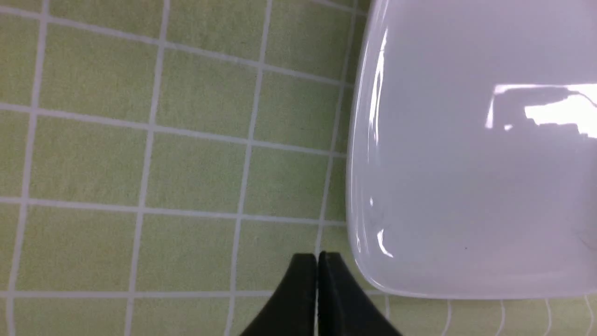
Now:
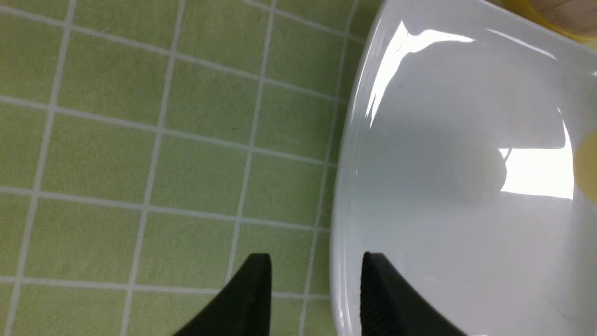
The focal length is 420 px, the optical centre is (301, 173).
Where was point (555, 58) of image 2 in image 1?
out of view
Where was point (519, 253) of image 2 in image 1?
[544, 183]
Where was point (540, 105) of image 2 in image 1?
[576, 23]
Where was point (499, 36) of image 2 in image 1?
out of view
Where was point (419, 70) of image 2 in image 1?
out of view
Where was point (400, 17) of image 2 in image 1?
out of view
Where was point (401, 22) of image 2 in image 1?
out of view
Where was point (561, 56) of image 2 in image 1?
out of view
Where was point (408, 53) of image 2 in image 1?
out of view
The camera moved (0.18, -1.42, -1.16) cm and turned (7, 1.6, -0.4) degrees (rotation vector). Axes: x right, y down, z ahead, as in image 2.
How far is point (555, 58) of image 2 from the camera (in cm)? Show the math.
In image 1: out of view, so can't triangulate
Estimated depth: about 31.9 cm
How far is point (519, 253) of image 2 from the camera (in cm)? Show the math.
In image 1: (544, 183)
Lens distortion: small
Without the rotation = (544, 183) rotated by (-7, -1.6, 0.4) degrees = (531, 236)
Disparity in y = 236 - 253 = -17 px
Pixels from centre = 236 - 173 = 63 px
Depth = (focal length * move down - pixels from centre * move ahead) / disparity = (420 * (-1.42) - 63 * (-1.16)) / (-17) = (-596.4 - (-73.08)) / (-17) = -523.32 / (-17) = 30.8 cm
